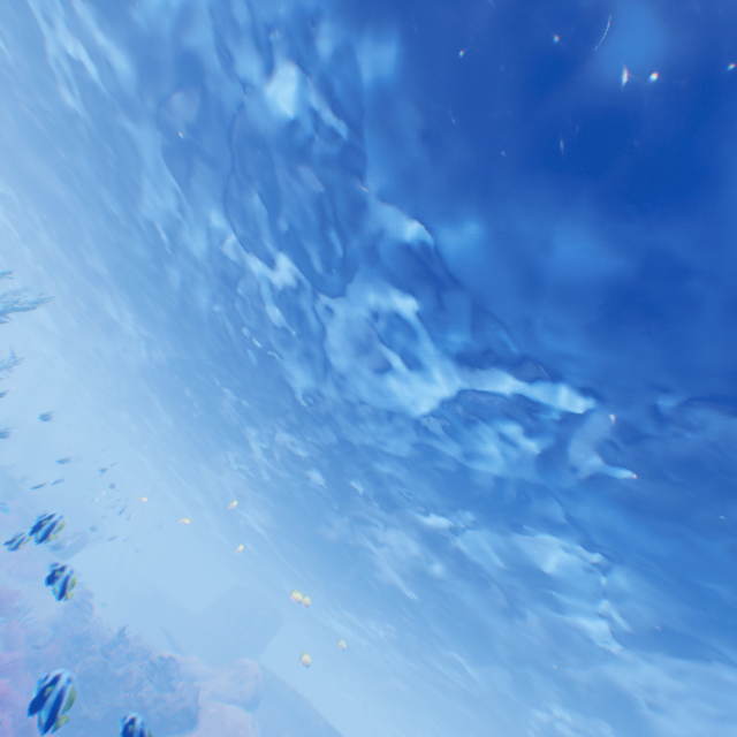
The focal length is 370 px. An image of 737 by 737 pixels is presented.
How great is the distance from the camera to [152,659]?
16328 mm

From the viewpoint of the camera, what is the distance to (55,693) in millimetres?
5094

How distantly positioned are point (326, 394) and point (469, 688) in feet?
76.6

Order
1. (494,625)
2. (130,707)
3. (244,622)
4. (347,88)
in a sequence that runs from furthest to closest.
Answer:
1. (244,622)
2. (494,625)
3. (130,707)
4. (347,88)

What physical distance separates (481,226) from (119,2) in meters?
12.4

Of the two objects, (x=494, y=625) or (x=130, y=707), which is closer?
(x=130, y=707)

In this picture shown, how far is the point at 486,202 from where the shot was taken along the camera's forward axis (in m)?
7.98

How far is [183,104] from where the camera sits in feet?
37.0

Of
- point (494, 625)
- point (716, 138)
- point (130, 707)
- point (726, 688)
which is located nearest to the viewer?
point (716, 138)

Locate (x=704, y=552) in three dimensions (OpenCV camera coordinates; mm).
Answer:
(8668, 4743, 9516)

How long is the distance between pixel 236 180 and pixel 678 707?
2403 centimetres

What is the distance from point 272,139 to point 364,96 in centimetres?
324

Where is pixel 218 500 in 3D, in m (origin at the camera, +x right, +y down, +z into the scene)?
(-14.17, 12.43, 34.75)

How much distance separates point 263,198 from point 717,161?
35.0 ft

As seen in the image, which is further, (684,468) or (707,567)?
(707,567)

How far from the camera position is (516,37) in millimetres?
6324

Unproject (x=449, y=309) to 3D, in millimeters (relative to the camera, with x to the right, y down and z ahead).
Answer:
(2179, -1592, 9891)

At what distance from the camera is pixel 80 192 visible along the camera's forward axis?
17.9 metres

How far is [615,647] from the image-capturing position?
44.6ft

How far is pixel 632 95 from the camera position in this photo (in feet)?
19.4

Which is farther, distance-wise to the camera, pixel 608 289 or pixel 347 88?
pixel 347 88

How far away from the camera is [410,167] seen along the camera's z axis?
27.8ft

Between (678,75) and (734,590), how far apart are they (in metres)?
12.0
